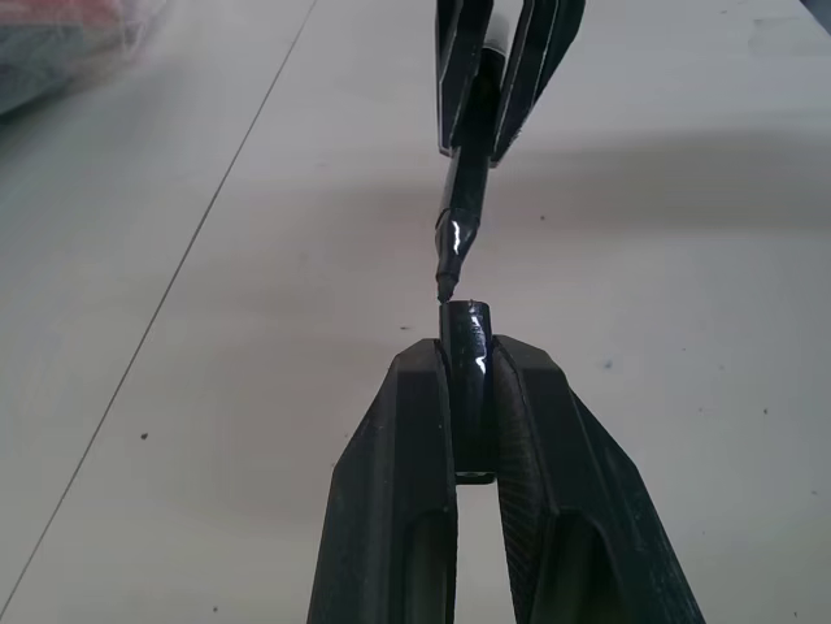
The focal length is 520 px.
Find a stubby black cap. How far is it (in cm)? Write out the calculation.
Pixel: (465, 341)
Edge pixels: (465, 300), (469, 483)
Apparent size = sqrt((469 - 465)^2 + (483 - 300)^2) = 183 px
Physical size: about 3.3 cm
Distance = focal length * physical size / apparent size = 520 * 3.3 / 183 = 9.4 cm
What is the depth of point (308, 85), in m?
0.357
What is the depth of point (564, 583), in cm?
6.3
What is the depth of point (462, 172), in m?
0.120
